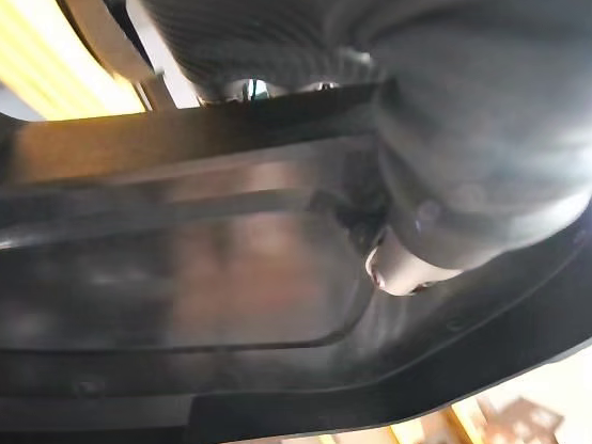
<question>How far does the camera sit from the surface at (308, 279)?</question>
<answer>about 82 mm</answer>
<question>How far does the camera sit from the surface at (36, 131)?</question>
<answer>about 68 mm</answer>
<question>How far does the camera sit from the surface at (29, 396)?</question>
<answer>about 99 mm</answer>
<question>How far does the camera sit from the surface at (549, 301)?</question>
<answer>about 76 mm</answer>
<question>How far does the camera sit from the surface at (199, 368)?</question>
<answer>about 100 mm</answer>
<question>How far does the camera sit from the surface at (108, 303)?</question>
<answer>about 87 mm</answer>
